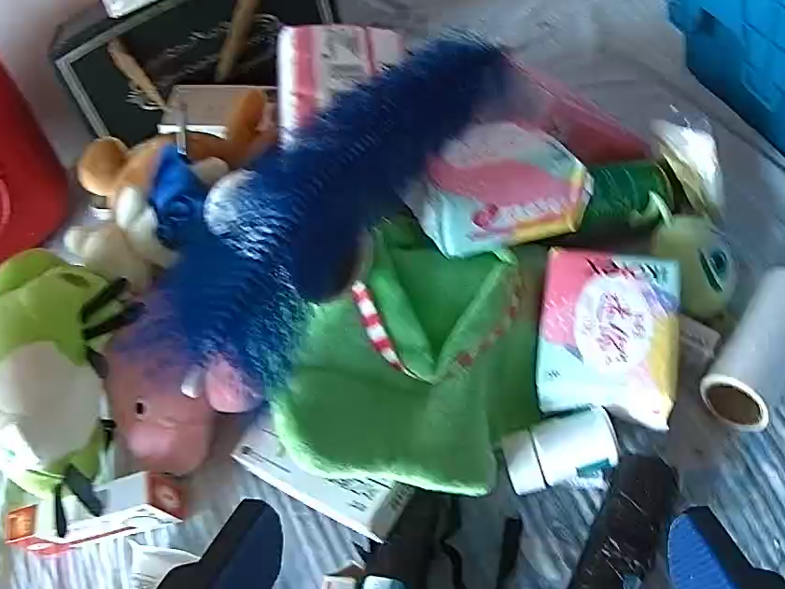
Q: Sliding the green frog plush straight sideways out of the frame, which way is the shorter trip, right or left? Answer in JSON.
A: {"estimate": "left"}
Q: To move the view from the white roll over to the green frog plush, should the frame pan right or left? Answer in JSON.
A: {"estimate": "left"}
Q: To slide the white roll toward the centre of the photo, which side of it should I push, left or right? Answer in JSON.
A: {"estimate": "right"}
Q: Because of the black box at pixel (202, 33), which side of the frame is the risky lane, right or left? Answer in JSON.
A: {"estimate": "left"}
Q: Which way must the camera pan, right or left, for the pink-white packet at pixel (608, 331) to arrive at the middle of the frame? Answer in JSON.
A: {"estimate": "right"}
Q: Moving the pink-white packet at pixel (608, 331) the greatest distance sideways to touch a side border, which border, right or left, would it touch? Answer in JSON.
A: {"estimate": "left"}
